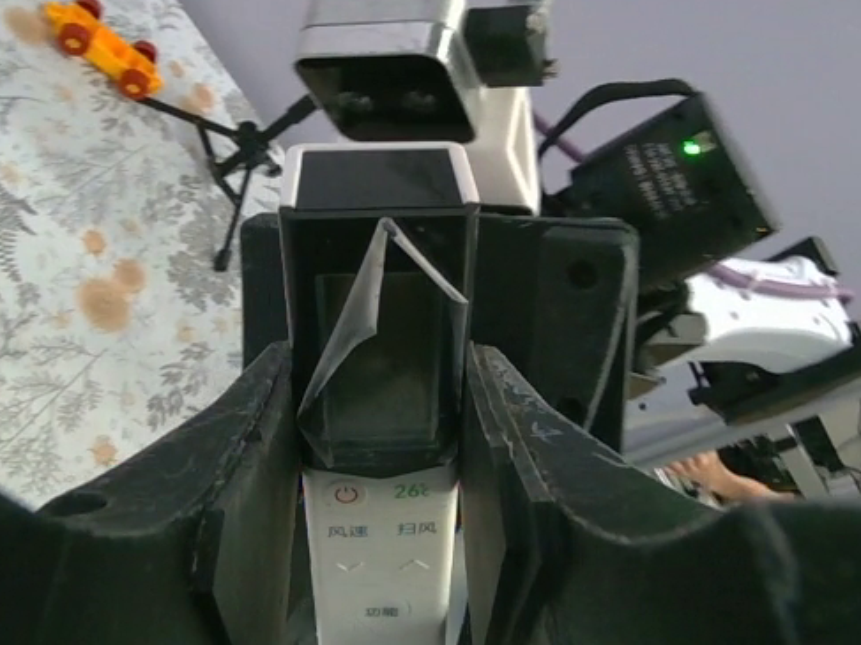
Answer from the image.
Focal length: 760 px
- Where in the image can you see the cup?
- I can't tell, because I don't see any cup.
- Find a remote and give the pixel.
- (382, 548)
